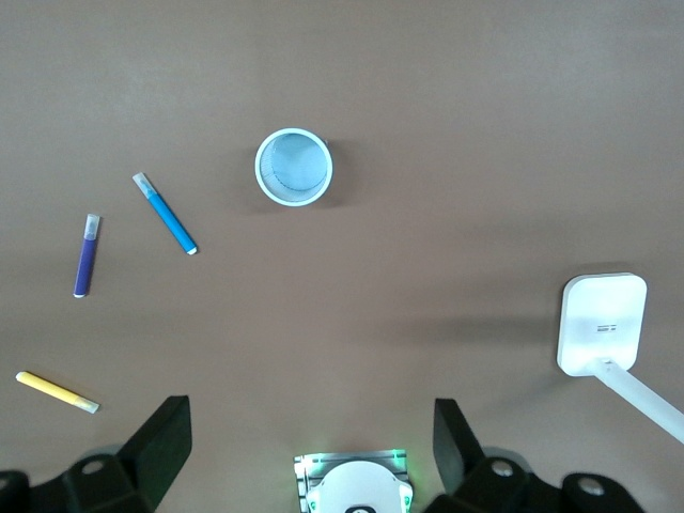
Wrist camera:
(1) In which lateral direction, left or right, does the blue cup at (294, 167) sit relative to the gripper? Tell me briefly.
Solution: Hmm, left.
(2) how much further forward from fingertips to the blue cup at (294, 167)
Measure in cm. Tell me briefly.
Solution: The blue cup at (294, 167): 42.2 cm.
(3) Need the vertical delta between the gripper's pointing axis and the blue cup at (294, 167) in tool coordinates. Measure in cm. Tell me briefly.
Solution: A correction of 13.6 cm up.
